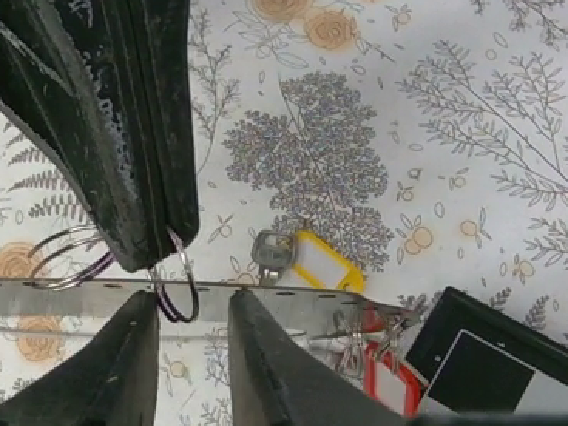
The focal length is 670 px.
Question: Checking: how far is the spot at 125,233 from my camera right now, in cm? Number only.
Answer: 12.6

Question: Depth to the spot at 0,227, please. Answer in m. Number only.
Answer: 0.383

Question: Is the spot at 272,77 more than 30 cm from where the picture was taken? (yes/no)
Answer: Yes

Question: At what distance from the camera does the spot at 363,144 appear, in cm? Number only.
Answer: 38.6

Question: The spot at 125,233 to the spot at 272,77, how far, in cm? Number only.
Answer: 29.4

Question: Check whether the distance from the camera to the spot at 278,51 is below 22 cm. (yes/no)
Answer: No

